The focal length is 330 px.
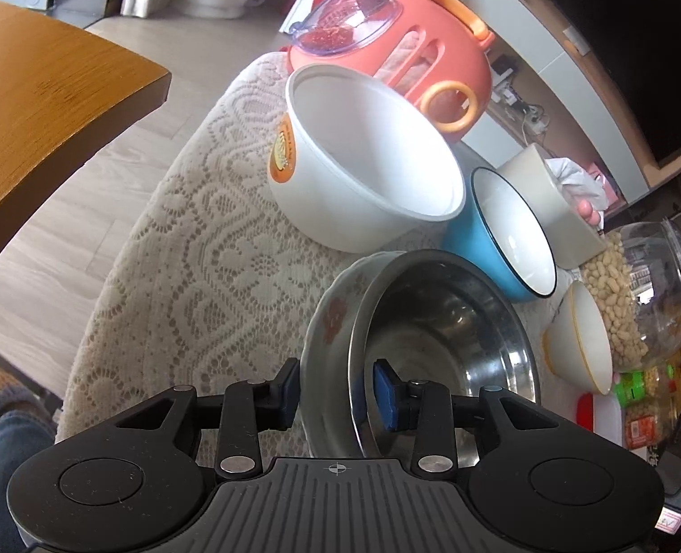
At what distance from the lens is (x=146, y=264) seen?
0.170m

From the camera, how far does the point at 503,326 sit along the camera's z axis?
21.5 centimetres

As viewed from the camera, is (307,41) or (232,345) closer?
(232,345)

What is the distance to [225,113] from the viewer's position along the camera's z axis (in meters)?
0.250

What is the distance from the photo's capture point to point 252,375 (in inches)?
7.03

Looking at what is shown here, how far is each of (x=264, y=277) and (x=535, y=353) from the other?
0.327m

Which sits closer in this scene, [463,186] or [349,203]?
[349,203]

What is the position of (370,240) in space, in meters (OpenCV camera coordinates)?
(0.019, -0.023, 0.216)

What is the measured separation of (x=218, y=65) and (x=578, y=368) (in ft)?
3.930

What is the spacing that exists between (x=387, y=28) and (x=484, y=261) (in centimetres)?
22.0

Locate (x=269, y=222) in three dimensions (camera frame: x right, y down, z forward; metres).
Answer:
(-0.050, -0.038, 0.229)

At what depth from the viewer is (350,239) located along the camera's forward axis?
0.218m

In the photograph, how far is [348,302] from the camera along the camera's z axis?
163mm

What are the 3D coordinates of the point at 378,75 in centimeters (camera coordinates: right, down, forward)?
(3.5, -18.4, 26.8)

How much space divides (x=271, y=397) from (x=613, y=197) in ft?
7.831

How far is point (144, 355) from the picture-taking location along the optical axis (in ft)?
0.494

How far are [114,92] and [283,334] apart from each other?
0.160m

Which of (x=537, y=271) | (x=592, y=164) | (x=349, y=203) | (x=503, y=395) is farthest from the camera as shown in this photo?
(x=592, y=164)

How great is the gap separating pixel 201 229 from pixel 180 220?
0.050 ft

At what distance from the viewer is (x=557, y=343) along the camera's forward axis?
0.329 m

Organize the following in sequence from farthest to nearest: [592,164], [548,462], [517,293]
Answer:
[592,164] > [517,293] > [548,462]

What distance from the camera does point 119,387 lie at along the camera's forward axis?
0.137 meters
